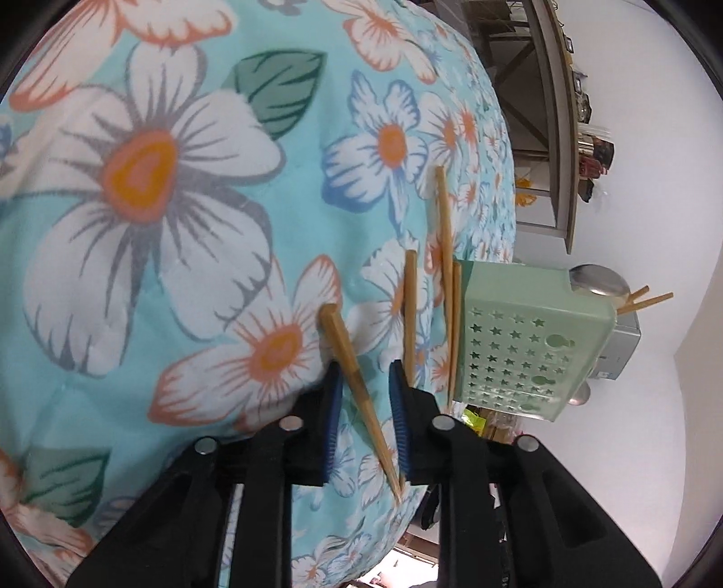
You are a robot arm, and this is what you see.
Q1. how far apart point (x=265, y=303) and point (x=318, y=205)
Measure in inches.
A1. 1.2 in

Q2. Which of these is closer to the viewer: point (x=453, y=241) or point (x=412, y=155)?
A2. point (x=412, y=155)

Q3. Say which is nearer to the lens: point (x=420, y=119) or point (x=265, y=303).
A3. point (x=265, y=303)

